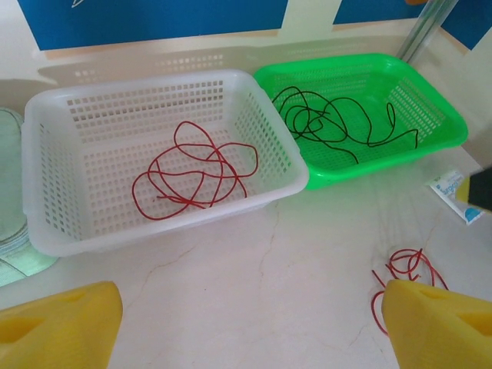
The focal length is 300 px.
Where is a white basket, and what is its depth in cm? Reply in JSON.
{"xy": [91, 137], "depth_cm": 49.9}
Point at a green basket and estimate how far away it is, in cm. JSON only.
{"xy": [377, 80], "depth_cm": 68.7}
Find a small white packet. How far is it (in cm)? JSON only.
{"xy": [447, 184], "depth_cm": 59.3}
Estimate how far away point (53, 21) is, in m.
0.423
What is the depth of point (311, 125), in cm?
62.6
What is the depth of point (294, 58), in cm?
66.5
